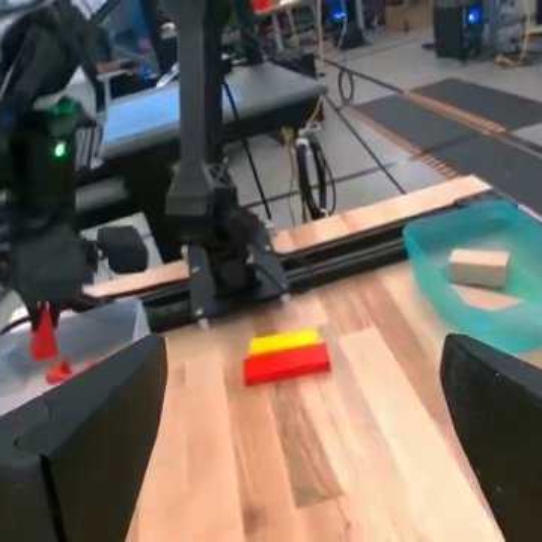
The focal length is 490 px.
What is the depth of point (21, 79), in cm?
36.5
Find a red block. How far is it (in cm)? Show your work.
Position in the image: (288, 363)
Edges: (244, 372), (328, 356)
Size in the image = √((328 − 244)² + (372 − 356)²) = 86 px
Actual size ≈ 8.9 cm
Distance from the camera = focal length × actual size ÷ size in the image = 490 × 8.9 ÷ 86 = 50.7 cm
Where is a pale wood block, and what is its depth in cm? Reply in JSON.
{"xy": [479, 265], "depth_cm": 54.7}
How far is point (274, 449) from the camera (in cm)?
43.9
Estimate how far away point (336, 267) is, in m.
0.64
